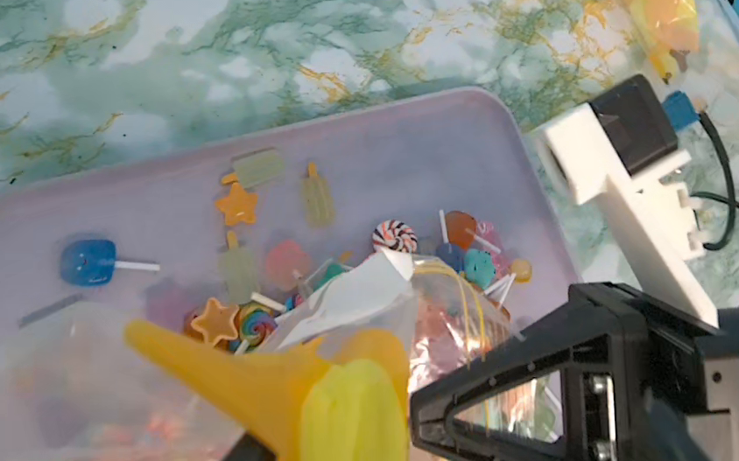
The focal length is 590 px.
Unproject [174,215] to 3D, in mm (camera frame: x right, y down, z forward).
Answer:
(-99, -11, 330)

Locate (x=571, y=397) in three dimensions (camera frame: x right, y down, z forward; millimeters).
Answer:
(76, 56, 224)

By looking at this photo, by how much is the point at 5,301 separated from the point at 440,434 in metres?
0.202

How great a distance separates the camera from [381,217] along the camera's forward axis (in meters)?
0.373

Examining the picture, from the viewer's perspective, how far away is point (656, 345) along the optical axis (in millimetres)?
208

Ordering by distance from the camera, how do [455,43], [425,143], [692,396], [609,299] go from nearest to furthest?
[692,396] < [609,299] < [425,143] < [455,43]

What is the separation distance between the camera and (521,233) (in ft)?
1.342

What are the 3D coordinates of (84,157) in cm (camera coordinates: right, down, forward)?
(-14.3, -3.9, 32.4)

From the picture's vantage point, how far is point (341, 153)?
0.372 meters

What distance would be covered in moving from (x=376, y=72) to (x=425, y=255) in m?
0.123

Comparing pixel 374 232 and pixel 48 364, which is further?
pixel 374 232

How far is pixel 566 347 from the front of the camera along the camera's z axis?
0.212m

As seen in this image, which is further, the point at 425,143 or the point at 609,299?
the point at 425,143

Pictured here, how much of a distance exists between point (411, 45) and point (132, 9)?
18.2 centimetres

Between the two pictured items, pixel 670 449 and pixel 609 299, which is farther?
pixel 609 299

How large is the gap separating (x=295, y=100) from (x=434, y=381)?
0.202m

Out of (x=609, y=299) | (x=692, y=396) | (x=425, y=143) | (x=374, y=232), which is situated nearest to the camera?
(x=692, y=396)

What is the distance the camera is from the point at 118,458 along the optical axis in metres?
0.291

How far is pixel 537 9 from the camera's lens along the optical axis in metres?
0.477

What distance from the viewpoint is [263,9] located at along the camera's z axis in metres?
0.379

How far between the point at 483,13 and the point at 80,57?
286 mm

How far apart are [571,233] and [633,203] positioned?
0.762 ft

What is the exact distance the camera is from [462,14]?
17.42 inches
